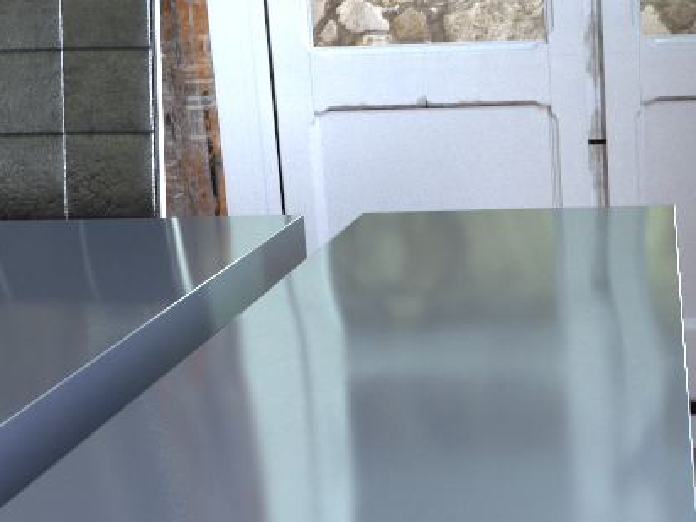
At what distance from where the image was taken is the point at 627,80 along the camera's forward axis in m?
2.41

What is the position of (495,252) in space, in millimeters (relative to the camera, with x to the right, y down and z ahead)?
(165, -9, 1674)

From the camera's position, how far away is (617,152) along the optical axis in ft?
8.06

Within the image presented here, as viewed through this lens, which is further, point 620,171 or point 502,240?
point 620,171

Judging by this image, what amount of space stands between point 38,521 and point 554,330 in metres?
0.52

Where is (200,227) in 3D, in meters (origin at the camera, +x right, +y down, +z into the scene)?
(-0.18, -0.04, 1.86)

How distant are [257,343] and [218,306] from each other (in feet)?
0.73

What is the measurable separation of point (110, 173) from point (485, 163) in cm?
65

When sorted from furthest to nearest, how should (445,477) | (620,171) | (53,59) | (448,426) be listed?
(620,171) > (53,59) > (448,426) > (445,477)

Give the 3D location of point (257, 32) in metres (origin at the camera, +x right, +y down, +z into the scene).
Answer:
(-0.15, -0.38, 2.50)

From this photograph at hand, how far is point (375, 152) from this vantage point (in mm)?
2552

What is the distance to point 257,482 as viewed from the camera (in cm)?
122

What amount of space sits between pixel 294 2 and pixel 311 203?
35 cm

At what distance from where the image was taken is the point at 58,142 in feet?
7.34

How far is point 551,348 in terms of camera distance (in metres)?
1.41

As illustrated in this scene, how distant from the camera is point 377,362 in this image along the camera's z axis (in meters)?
1.41

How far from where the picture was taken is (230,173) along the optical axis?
259 cm

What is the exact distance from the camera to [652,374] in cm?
133

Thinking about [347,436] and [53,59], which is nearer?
[347,436]

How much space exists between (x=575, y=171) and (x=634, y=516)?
1.42 metres

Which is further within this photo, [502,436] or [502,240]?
[502,240]

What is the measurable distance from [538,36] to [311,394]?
1221 millimetres

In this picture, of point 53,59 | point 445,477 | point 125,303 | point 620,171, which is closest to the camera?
point 445,477
